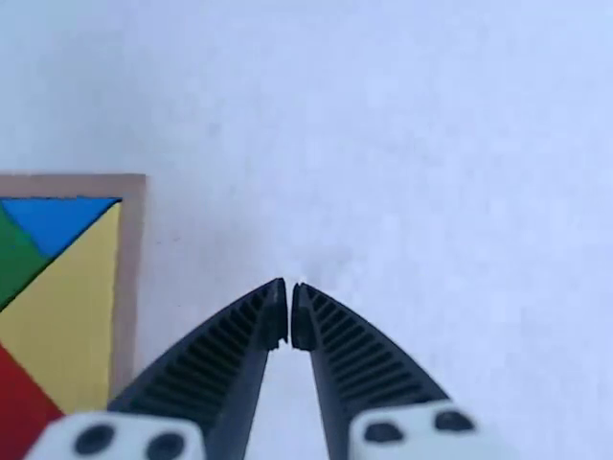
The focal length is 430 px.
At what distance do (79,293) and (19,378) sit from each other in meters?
0.04

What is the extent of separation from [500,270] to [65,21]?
0.24m

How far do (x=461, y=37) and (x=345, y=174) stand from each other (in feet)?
0.31

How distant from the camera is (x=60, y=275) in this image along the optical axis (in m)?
0.19

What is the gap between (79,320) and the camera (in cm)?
18.6

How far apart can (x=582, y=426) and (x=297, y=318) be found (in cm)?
14.2

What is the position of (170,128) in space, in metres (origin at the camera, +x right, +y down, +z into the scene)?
(-0.062, -0.045, 0.207)

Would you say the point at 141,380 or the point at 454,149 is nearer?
the point at 141,380

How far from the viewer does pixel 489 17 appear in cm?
21.7

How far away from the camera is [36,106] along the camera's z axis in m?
0.21

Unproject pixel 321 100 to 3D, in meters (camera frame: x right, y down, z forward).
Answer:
(0.010, -0.059, 0.208)

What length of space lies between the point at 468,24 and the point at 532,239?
111 mm

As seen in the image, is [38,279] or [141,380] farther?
[38,279]

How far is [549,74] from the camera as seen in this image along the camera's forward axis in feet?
0.69

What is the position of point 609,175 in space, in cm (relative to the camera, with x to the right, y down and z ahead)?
(14.1, -2.2, 19.9)

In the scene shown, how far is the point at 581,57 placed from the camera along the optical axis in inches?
8.37

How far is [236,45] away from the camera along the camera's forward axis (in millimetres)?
218

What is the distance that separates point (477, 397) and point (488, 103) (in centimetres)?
13.2

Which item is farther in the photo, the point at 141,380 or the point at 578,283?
the point at 578,283

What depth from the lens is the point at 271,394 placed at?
18.2 cm

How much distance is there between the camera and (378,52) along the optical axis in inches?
8.50
